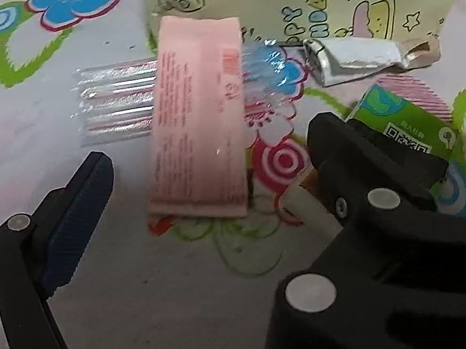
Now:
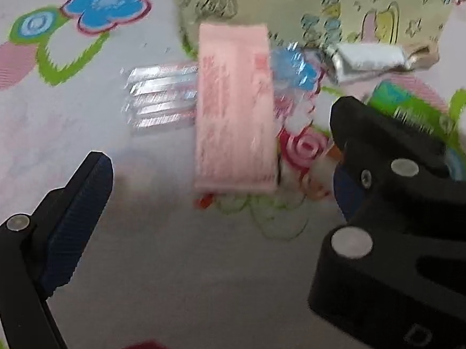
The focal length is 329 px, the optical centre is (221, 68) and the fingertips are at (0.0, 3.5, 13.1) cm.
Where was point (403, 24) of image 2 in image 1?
[400, 17]
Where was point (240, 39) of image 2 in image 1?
[207, 34]
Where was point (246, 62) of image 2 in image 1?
[212, 61]
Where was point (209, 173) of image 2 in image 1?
[164, 193]
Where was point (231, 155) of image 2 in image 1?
[192, 172]
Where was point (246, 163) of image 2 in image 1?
[210, 181]
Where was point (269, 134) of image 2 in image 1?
[238, 147]
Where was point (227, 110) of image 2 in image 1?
[188, 118]
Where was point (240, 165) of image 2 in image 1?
[202, 183]
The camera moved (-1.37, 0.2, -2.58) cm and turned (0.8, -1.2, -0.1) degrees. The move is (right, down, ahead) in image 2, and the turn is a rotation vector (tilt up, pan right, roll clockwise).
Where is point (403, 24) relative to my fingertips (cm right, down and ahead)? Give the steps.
In image 1: (400, 17)
Lens distortion: too large to triangulate
Depth by eye ≈ 20.5 cm
Right of the camera ≈ 12.9 cm
Down from the camera ≈ -3.1 cm
Offset = (right, down, depth) − fingertips = (12.9, -3.1, 20.5) − (0.0, 3.5, 13.1) = (12.9, -6.6, 7.4) cm
Between the fingers? no
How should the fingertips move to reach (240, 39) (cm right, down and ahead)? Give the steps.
In image 1: (207, 34)
Lens distortion: small
Corrected for the turn = (207, 34) rotated by (-0.8, 1.2, 0.1) degrees = (214, 39)
Parallax in x = 214 − 240 = -26 px
Pixels from centre = 214 − 221 = -7 px
Depth = (focal length × move right − pixels from centre × move ahead) / parallax = (329 × (-1.37) − (-7) × (-2.58)) / (-26) = (-450.73 − 18.06) / (-26) = -468.79 / (-26) = 18.0 cm
Right of the camera = (x − centre x) × depth / focal length = (240 − 221) × 18.0 / 329 = 1.0 cm
Down from the camera = (y − centre y) × depth / focal length = (39 − 68) × 18.0 / 329 = -1.6 cm
Offset = (right, down, depth) − fingertips = (1.0, -1.6, 18.0) − (0.0, 3.5, 13.1) = (1.0, -5.1, 4.9) cm
Between the fingers? no
